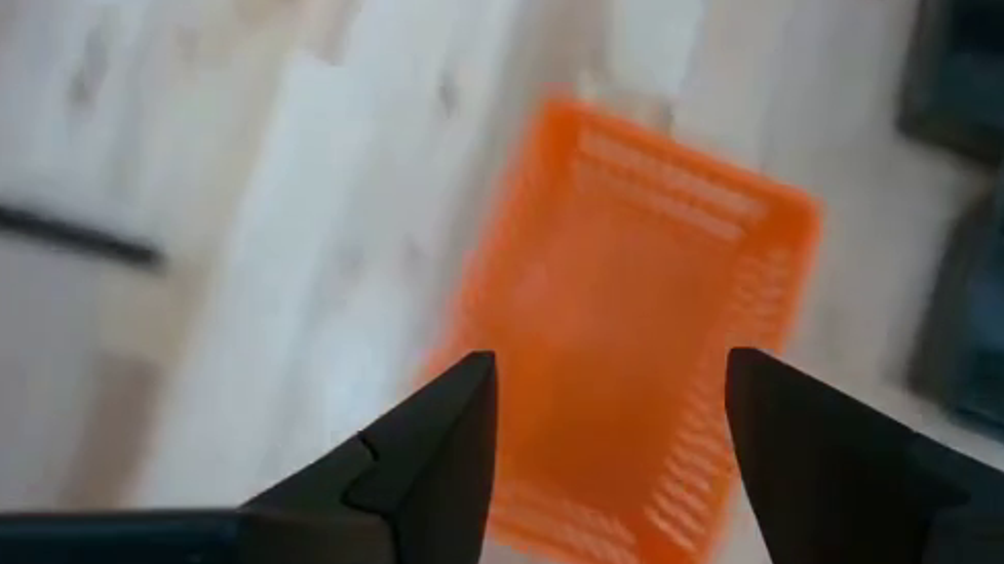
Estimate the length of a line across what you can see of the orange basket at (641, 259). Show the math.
Physical size ≈ 18.1 cm
Opposite edges: (536, 550), (691, 152)
Size in pixels = sqrt((691 - 536)^2 + (550 - 152)^2) = 427 px
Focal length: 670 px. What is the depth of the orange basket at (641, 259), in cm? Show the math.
Distance = focal length * physical size / size in pixels = 670 * 18.1 / 427 = 28.4 cm
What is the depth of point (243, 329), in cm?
28.0
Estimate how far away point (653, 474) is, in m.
0.278
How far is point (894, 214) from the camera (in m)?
0.300
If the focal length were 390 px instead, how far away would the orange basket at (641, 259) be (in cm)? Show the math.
Distance = focal length * physical size / size in pixels = 390 * 18.1 / 427 = 16.5 cm
